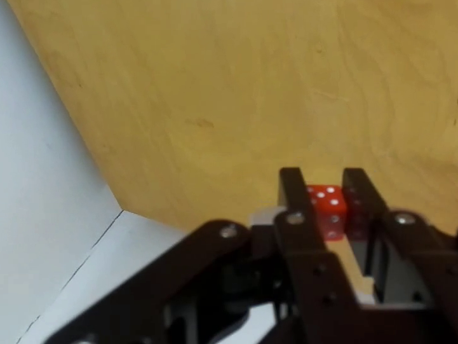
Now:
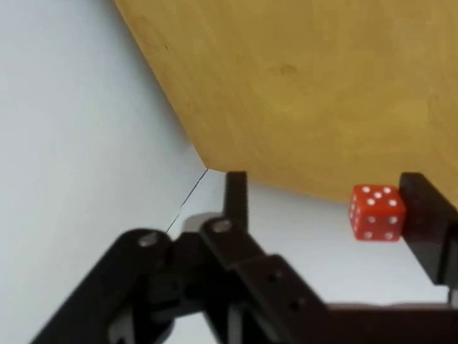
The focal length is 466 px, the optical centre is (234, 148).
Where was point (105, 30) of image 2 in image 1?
[15, 60]
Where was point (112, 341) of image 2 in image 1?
on the gripper
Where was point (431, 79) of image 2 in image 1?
[344, 151]
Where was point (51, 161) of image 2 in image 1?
out of view
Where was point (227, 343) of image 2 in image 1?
on the gripper
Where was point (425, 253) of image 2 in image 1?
on the gripper
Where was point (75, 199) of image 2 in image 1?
out of view
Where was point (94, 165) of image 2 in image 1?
out of view
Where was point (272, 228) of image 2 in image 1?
hidden
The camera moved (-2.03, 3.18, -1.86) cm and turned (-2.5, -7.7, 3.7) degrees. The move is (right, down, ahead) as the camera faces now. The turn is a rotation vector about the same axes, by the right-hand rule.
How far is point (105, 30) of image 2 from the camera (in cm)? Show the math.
In image 1: (15, 60)
Lens distortion: small
Corrected for the turn = (15, 60) rotated by (2.5, 7.7, -3.7) degrees = (80, 56)
Shift in y = 56 − 30 = 26 px
Pixels from centre = 56 − 148 = -92 px
Depth = (focal length × move down − pixels from centre × move ahead) / shift = (466 × 3.18 − (-92) × (-1.86)) / 26 = (1481.88 − 171.12) / 26 = 1310.76 / 26 = 50.4 cm
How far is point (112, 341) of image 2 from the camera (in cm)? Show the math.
In image 1: it moves with the camera, so can't triangulate
Depth by eye ≈ 8.6 cm
